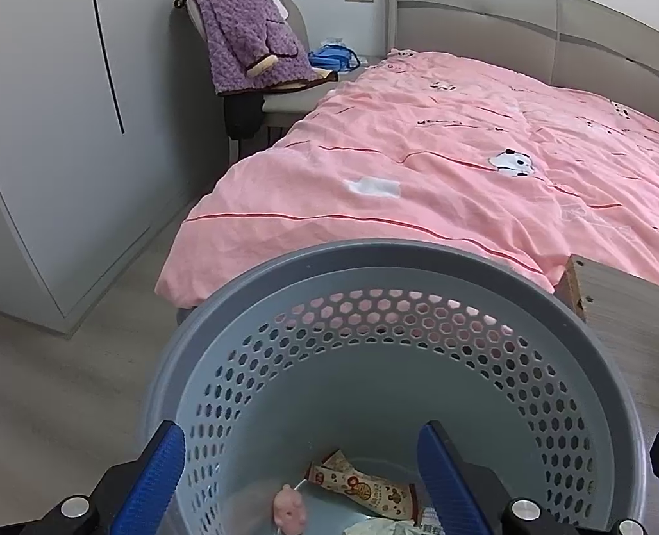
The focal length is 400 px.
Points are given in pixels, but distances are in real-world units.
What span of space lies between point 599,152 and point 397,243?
35.07 inches

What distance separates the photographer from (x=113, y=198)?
1.18 metres

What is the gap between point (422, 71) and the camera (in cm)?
140.9

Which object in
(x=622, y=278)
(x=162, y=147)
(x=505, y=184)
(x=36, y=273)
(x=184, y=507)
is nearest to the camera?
(x=184, y=507)

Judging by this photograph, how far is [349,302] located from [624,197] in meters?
0.63

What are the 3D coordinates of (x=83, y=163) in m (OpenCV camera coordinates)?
(-0.734, -0.351, 1.010)

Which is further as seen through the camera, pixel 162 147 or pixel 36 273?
pixel 162 147

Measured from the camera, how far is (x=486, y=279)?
0.829 ft

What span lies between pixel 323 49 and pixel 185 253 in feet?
5.70

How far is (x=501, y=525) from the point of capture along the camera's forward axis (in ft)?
0.21

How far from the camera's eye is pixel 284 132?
1.37 m

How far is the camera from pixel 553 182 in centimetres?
60.7

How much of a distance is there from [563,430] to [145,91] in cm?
147.7

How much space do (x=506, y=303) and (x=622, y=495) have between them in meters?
0.15

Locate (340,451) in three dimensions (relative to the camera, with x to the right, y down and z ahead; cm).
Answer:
(1.3, 18.2, 36.3)

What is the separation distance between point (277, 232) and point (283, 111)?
0.95 metres

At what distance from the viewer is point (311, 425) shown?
1.084 ft

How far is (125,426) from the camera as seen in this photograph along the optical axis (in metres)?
0.82

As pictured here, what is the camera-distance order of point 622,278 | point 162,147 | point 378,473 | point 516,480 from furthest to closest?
point 162,147 > point 378,473 > point 622,278 > point 516,480

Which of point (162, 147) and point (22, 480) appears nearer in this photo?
point (22, 480)

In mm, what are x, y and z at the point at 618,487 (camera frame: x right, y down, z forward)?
(148, 98, 133)

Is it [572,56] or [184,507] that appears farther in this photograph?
[572,56]

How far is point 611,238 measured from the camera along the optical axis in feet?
1.59
